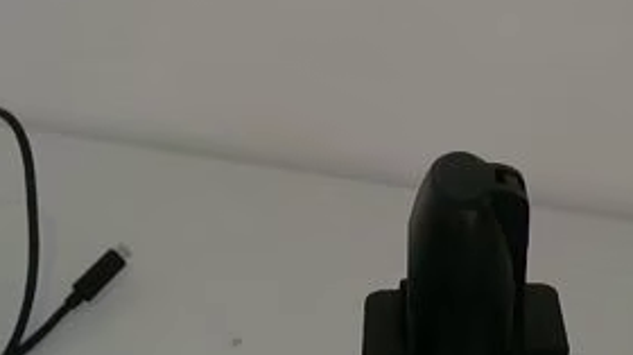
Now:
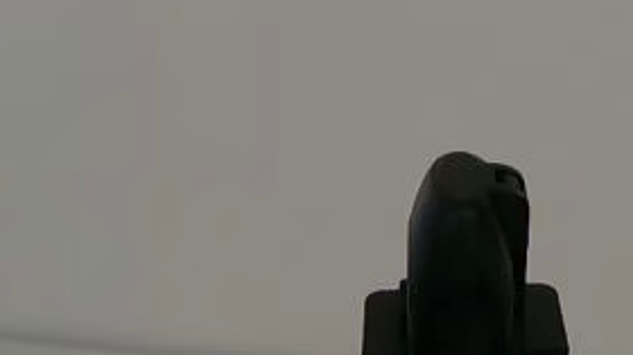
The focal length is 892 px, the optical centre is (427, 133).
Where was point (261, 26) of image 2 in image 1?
out of view
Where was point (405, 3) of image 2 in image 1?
out of view
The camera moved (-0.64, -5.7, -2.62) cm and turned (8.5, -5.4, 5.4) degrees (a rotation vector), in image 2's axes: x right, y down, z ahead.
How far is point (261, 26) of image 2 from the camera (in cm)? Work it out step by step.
Same point in image 1: out of view, so can't triangulate
Depth by eye ≈ 57.0 cm
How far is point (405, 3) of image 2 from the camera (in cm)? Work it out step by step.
Same point in image 1: out of view, so can't triangulate
Depth by eye ≈ 53.9 cm
